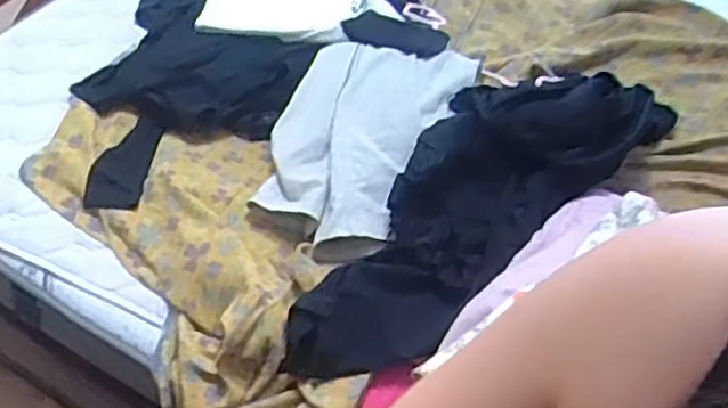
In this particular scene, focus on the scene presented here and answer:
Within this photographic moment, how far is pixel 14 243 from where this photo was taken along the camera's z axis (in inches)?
45.60

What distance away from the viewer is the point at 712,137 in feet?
4.583

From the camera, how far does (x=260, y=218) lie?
117.0 cm

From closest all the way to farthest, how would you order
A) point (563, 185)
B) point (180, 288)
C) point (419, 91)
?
1. point (180, 288)
2. point (563, 185)
3. point (419, 91)

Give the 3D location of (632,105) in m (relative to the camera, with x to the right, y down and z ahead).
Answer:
(0.452, -0.166, 1.280)

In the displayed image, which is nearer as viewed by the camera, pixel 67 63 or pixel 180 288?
pixel 180 288

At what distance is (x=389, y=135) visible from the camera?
1.221 m

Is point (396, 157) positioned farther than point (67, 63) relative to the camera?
No

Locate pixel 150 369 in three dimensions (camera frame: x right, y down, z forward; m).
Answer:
(-0.303, 0.235, 1.077)

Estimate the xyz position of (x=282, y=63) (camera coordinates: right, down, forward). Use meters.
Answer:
(-0.149, -0.257, 1.390)

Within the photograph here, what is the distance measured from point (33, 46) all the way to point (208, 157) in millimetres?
446

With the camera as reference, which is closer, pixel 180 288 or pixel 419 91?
pixel 180 288

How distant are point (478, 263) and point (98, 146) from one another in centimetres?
65.5

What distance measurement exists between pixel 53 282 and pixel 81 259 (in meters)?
0.051

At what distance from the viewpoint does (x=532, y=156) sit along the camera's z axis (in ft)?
3.846

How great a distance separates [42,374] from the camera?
4.331ft

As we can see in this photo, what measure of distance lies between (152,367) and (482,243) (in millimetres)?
510

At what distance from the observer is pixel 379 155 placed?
1186mm

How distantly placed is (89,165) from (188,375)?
17.00 inches

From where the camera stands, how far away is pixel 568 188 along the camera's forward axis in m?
1.195

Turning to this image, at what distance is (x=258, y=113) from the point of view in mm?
1329

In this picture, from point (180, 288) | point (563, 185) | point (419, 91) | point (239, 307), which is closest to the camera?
point (239, 307)

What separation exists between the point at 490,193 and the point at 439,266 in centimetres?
14.1
